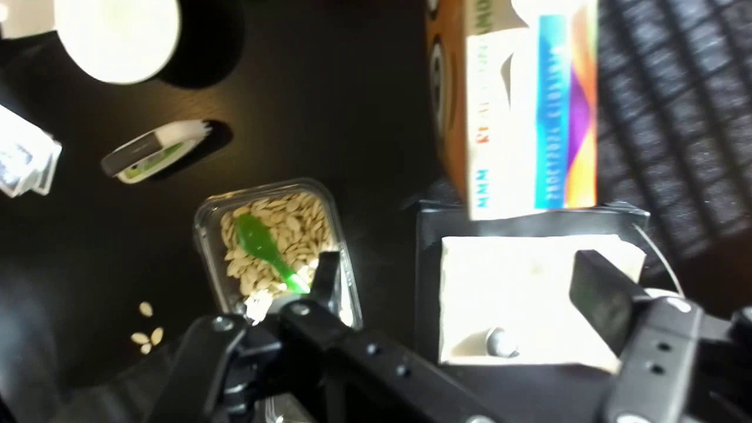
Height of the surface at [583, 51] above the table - 28 centimetres
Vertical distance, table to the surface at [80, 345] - 0 centimetres
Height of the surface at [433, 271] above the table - 3 centimetres
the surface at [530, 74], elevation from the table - 28 centimetres
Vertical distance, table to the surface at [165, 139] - 6 centimetres
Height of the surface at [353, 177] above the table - 0 centimetres
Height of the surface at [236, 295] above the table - 5 centimetres
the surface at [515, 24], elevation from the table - 28 centimetres
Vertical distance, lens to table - 45 centimetres
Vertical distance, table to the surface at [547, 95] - 28 centimetres
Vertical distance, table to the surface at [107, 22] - 6 centimetres
